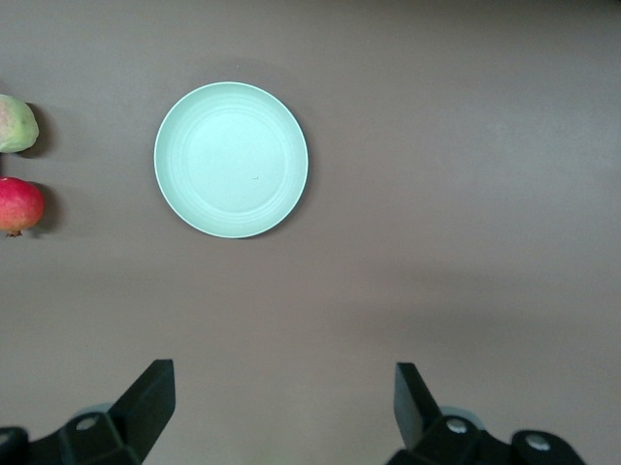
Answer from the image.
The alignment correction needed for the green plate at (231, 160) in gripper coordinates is 10.8 centimeters left and 12.3 centimeters up.
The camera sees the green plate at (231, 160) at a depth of 56.5 centimeters.
